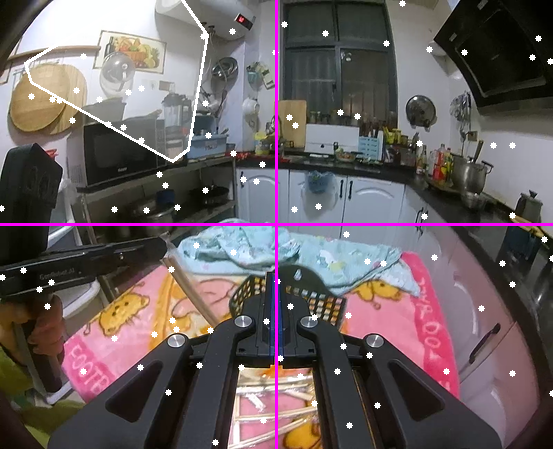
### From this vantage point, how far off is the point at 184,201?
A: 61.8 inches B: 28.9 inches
A: 61.8 inches

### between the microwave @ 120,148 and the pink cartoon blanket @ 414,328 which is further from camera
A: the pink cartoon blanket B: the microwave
B: the microwave

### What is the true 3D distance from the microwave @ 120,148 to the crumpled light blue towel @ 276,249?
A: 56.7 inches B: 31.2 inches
B: 31.2 inches

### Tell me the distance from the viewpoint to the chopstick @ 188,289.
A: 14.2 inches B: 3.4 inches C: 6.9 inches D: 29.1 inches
C: 6.9 inches

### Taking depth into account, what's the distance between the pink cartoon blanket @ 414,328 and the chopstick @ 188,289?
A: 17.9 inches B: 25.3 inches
A: 17.9 inches

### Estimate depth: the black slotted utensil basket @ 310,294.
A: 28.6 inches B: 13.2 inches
B: 13.2 inches

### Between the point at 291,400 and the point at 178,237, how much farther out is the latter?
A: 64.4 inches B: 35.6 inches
B: 35.6 inches

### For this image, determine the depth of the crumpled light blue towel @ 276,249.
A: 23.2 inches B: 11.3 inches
A: 23.2 inches

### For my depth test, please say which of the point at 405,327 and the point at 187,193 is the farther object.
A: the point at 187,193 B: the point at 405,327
A: the point at 187,193

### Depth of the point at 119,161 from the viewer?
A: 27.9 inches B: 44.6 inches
A: 27.9 inches

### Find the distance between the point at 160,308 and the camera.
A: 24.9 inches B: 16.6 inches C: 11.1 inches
B: 16.6 inches

